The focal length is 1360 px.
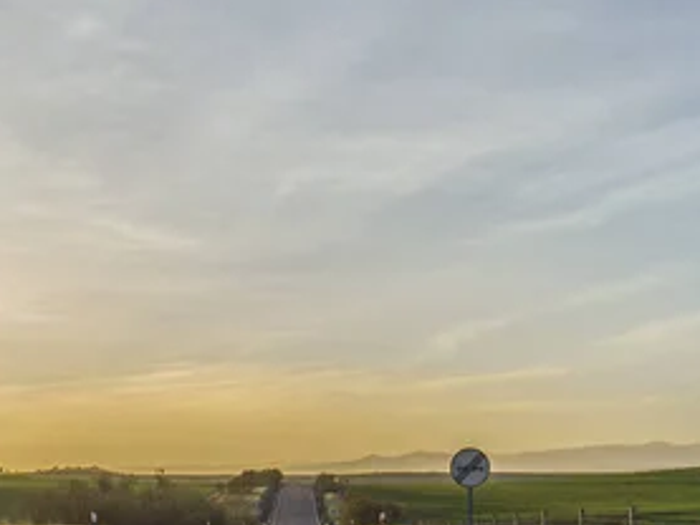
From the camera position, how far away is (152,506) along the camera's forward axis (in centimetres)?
7753

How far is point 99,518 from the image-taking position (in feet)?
232

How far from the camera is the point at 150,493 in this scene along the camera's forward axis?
81.2 metres

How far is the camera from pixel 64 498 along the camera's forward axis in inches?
2816

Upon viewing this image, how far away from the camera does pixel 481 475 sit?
29.6 m

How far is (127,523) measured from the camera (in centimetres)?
7345

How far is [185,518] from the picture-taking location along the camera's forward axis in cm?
7792

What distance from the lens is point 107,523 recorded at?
71027 millimetres

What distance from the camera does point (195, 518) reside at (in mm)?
79375
